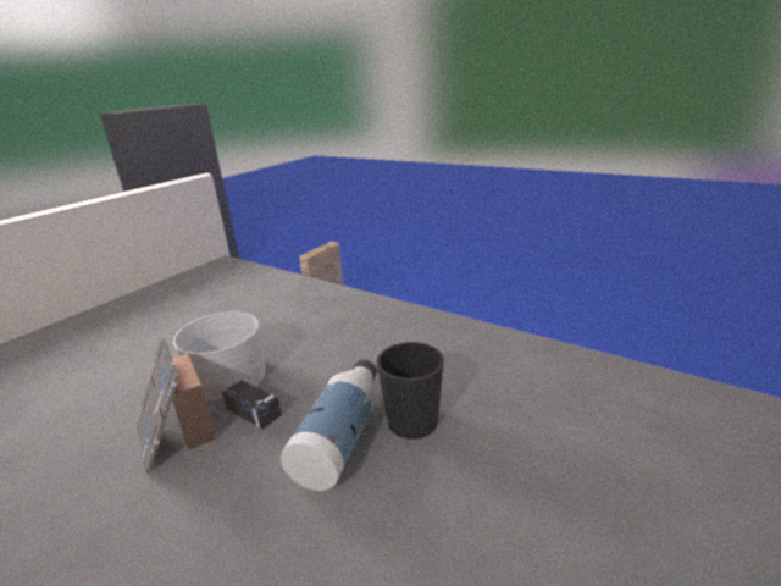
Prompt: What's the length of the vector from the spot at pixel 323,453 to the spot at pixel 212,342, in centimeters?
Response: 30.8

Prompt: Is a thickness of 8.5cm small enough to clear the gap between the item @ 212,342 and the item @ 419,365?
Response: Yes

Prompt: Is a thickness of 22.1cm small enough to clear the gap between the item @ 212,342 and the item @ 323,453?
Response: No

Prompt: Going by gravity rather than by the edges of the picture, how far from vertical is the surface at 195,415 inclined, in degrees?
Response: 0

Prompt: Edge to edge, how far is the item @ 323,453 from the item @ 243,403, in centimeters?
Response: 5.4

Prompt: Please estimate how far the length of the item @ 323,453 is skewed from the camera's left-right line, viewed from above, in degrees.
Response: 73

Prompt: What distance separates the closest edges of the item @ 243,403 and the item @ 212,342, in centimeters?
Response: 0.6

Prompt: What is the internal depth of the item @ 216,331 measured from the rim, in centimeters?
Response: 7.1

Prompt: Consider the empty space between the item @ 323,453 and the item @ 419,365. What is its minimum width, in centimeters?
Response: 1.0

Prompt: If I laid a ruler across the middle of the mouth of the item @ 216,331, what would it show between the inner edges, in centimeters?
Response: 10.2

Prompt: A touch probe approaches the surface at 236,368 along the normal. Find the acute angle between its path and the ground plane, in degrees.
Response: 2

